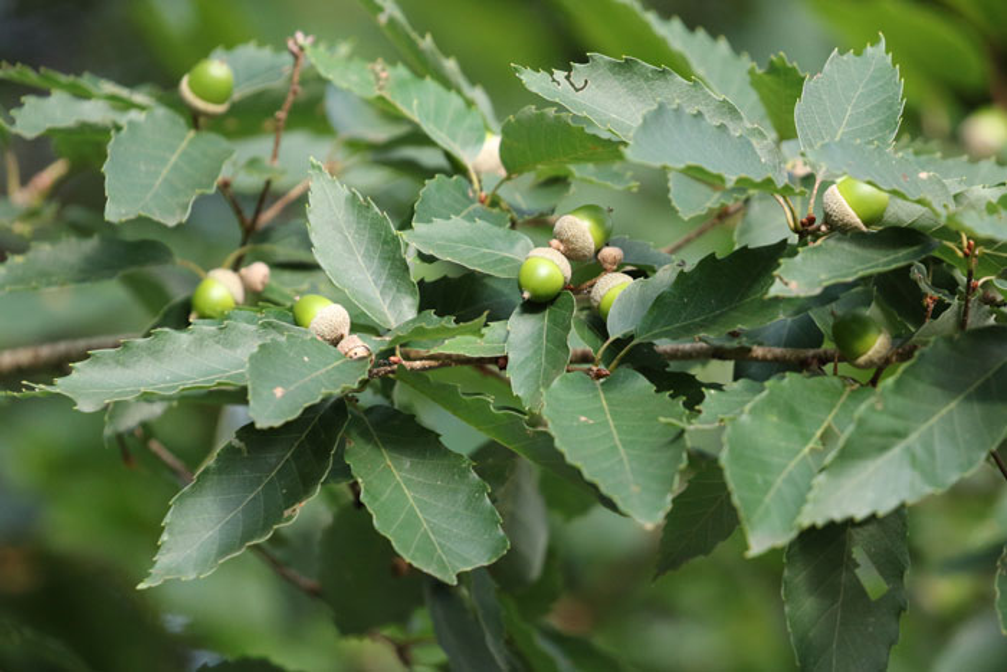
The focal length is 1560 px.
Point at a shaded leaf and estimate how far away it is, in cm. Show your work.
Position in the image: (167, 363)
Opposite edges: (52, 389), (294, 328)
Size in pixels = sqrt((294 - 52)^2 + (389 - 328)^2) = 250 px
Actual size ≈ 7.0 cm
Depth = focal length * actual size / size in pixels = 1560 * 7.0 / 250 = 43.7 cm
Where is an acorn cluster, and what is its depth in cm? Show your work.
Position in the image: (576, 248)
Opposite edges: (521, 292), (610, 235)
Size in pixels = sqrt((610 - 521)^2 + (292 - 235)^2) = 106 px
Actual size ≈ 3.2 cm
Depth = focal length * actual size / size in pixels = 1560 * 3.2 / 106 = 47.1 cm
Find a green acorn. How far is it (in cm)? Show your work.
Position in the image: (860, 340)
Opposite edges: (836, 318), (885, 360)
Size in pixels = sqrt((885 - 836)^2 + (360 - 318)^2) = 65 px
Actual size ≈ 1.8 cm
Depth = focal length * actual size / size in pixels = 1560 * 1.8 / 65 = 43.2 cm
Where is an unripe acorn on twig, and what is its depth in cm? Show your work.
Position in the image: (581, 232)
Opposite edges: (557, 249), (610, 215)
Size in pixels = sqrt((610 - 557)^2 + (249 - 215)^2) = 63 px
Actual size ≈ 1.9 cm
Depth = focal length * actual size / size in pixels = 1560 * 1.9 / 63 = 47.0 cm
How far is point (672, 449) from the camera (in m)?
0.41
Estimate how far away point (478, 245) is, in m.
0.47
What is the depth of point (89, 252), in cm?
59.0
